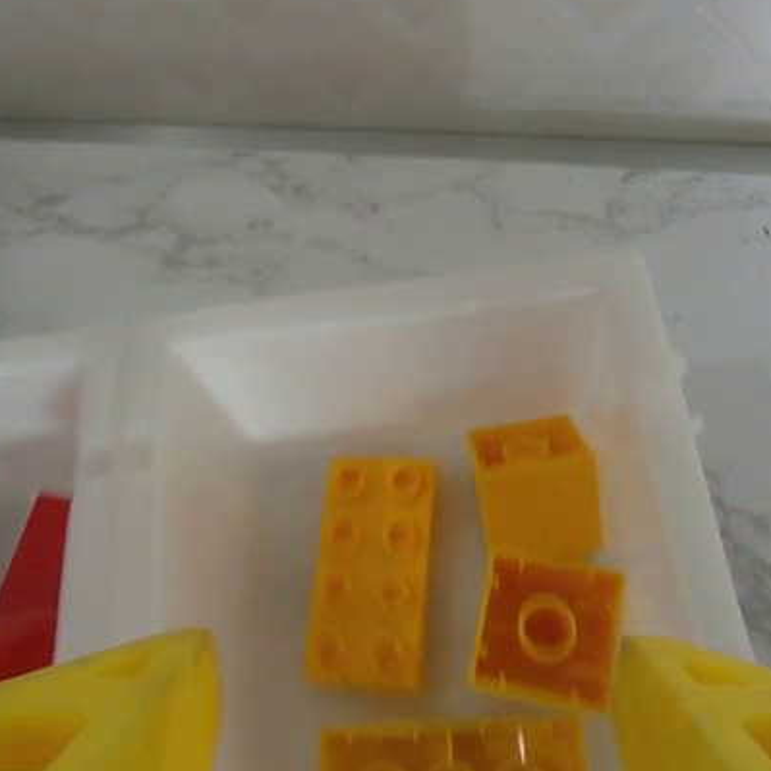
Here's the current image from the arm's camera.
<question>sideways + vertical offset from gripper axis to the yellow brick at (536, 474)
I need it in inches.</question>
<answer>Right: 1.2 inches; down: 1.4 inches.</answer>
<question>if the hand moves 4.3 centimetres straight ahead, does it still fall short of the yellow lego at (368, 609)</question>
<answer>Yes.</answer>
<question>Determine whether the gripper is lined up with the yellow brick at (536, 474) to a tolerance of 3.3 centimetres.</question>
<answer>No.</answer>
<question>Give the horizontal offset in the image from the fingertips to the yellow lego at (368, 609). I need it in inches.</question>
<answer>Left: 0.5 inches.</answer>
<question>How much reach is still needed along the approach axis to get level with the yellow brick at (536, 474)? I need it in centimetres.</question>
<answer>Around 10.2 centimetres.</answer>
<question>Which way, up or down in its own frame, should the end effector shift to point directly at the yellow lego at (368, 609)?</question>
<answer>Down.</answer>
